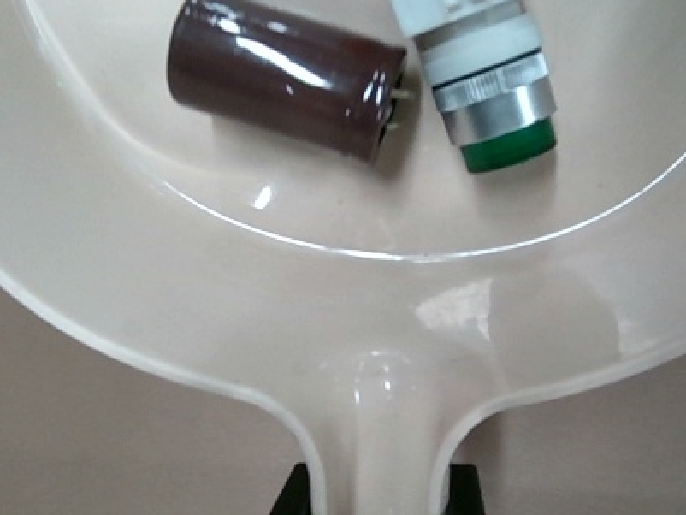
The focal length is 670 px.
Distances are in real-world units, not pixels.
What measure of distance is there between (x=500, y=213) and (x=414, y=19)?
0.175 ft

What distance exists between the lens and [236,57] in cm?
16.4

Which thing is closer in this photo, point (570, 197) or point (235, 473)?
point (570, 197)

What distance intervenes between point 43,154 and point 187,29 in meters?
0.043

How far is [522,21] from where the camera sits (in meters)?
0.151

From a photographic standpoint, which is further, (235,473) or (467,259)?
(235,473)

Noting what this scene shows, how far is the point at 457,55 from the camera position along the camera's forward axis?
15.5cm

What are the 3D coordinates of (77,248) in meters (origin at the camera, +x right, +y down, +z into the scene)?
(-0.056, -0.002, 0.149)

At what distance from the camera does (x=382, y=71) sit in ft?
0.521

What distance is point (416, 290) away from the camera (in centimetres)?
16.9

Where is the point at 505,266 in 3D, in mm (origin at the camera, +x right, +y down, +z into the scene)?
(42, 2, 169)

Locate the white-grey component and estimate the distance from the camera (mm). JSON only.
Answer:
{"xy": [462, 14], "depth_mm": 153}

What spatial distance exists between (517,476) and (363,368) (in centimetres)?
8.9

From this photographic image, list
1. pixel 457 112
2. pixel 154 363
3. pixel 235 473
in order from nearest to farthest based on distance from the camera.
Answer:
pixel 154 363 < pixel 457 112 < pixel 235 473

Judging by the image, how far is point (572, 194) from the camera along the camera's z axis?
0.551ft

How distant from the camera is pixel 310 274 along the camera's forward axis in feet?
0.565

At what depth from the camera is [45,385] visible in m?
0.231

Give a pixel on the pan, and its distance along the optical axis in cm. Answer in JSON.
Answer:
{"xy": [642, 288], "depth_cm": 14.2}

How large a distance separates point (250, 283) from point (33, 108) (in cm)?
6.3
